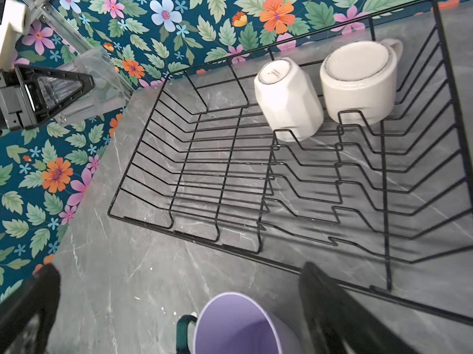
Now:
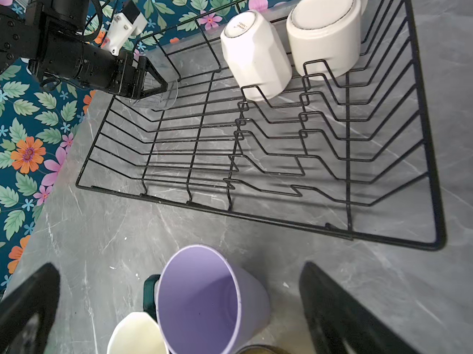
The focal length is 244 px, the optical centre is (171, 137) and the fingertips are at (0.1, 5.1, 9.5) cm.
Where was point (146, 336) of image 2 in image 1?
out of view
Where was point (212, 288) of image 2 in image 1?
[244, 333]
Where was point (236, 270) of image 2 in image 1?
[273, 320]
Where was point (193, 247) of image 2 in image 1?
[230, 294]
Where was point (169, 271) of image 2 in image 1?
[207, 317]
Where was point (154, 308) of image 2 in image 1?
[189, 352]
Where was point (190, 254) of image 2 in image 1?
[228, 301]
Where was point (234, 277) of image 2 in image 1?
[272, 327]
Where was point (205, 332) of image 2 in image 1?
out of view
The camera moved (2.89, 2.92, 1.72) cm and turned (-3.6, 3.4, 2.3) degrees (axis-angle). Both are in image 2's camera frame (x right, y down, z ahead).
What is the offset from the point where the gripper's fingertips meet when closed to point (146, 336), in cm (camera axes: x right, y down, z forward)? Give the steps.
Same point in image 1: out of view, so can't triangulate
Depth by eye ≈ 27.2 cm
Right of the camera ≈ -2.8 cm
Down from the camera ≈ 20.8 cm
From the fingertips = (right, down, depth) − fingertips = (-2.8, 20.8, 27.2) − (0.1, 5.1, 9.5) = (-2.9, 15.7, 17.7) cm
Between the fingers? no
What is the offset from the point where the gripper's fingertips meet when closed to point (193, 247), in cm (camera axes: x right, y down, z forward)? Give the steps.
Same point in image 1: (230, 294)
Lens distortion: small
With the camera's turn undone = (230, 294) rotated by (3.6, -3.4, -2.3) degrees = (219, 269)
Disparity in x = 219 − 193 = 26 px
Pixels from centre = 219 − 171 = 48 px
Depth = (focal length × move right − pixels from centre × move ahead) ÷ disparity = (244 × 2.89 − 48 × 1.72) ÷ 26 = (705.16 − 82.56) ÷ 26 = 622.6 ÷ 26 = 23.9 cm
Right of the camera ≈ 2.2 cm
Down from the camera ≈ 10.1 cm
From the fingertips = (right, down, depth) − fingertips = (2.2, 10.1, 23.9) − (0.1, 5.1, 9.5) = (2.1, 5.0, 14.4) cm
Between the fingers? no
